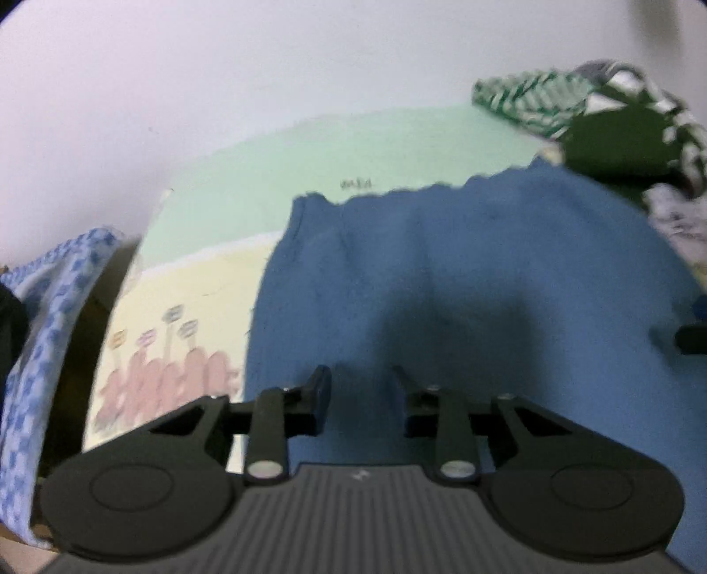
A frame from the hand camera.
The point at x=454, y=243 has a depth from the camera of 23.9 cm.
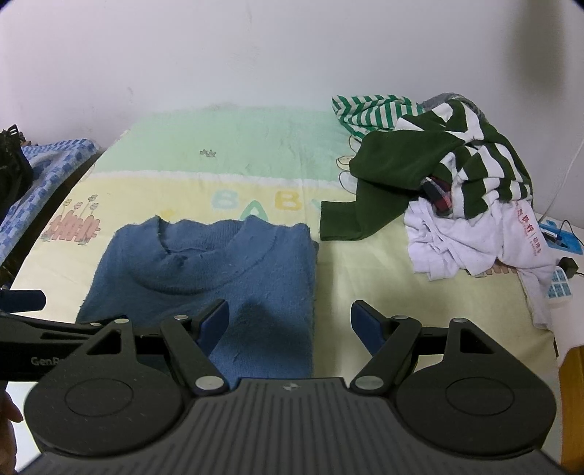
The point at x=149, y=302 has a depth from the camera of 18.1 cm.
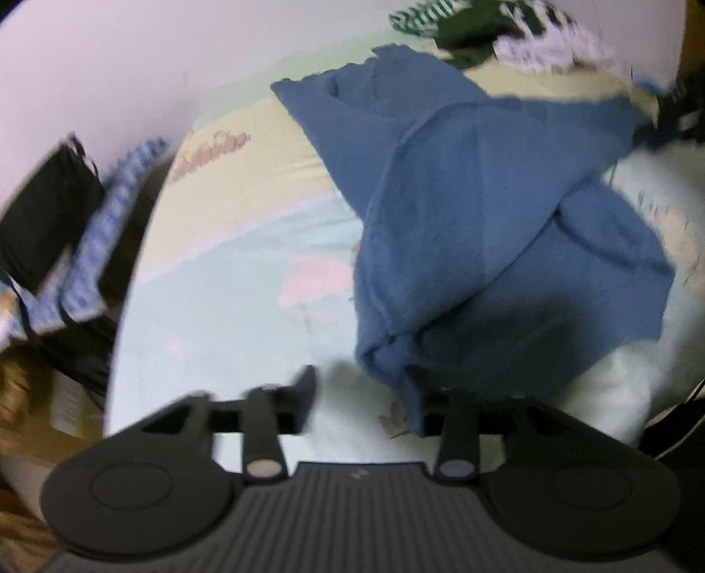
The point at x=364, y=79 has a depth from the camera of 39.5 cm.
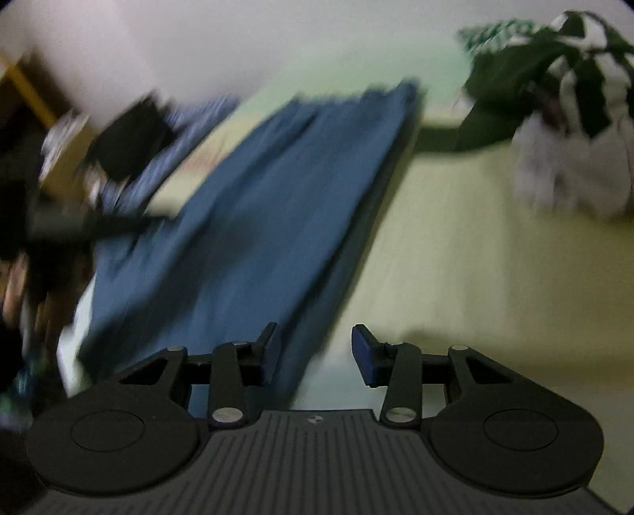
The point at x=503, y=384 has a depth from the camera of 6.1 cm.
